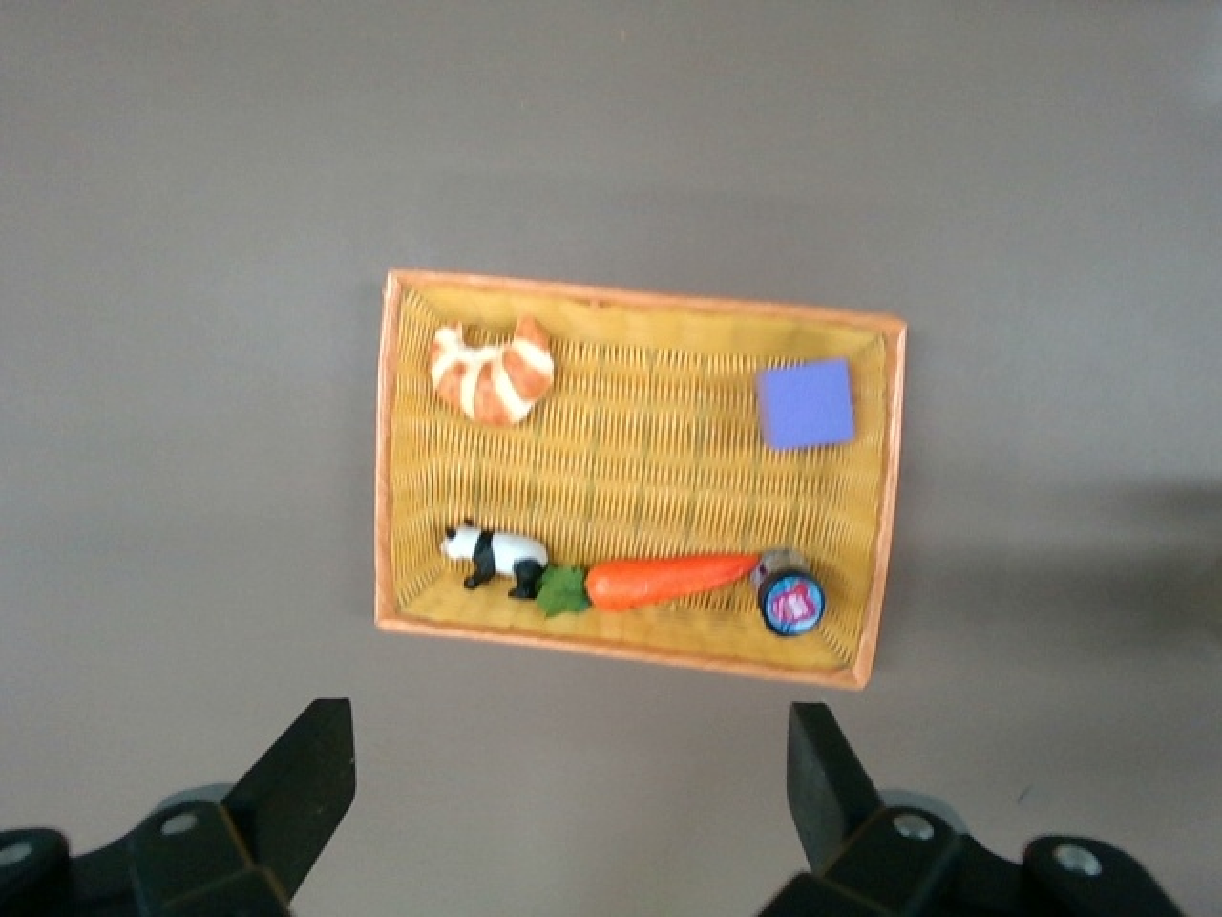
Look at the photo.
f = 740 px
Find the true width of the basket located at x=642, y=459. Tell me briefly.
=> The basket located at x=642, y=459 is roughly 11.1 inches across.
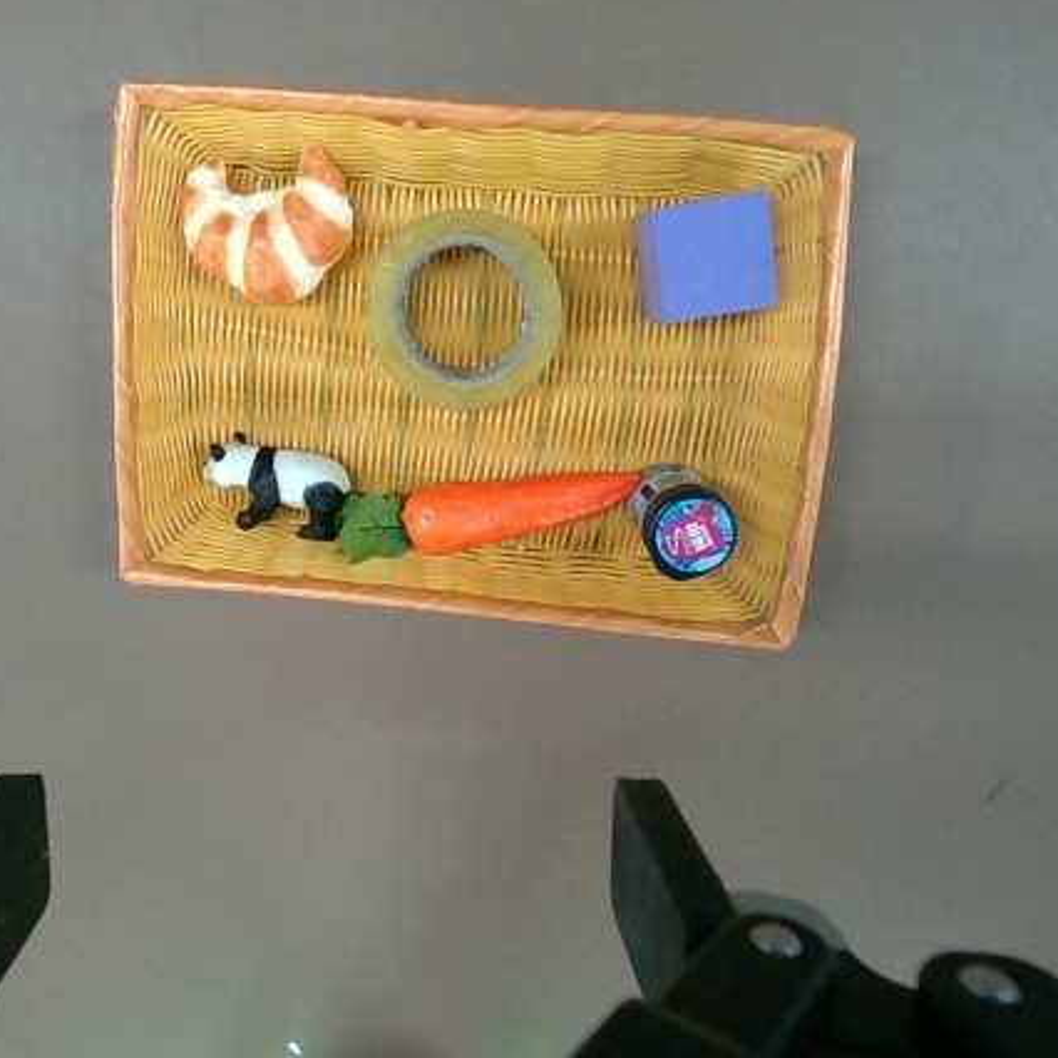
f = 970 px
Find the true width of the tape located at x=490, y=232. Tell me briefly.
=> The tape located at x=490, y=232 is roughly 4.3 inches across.
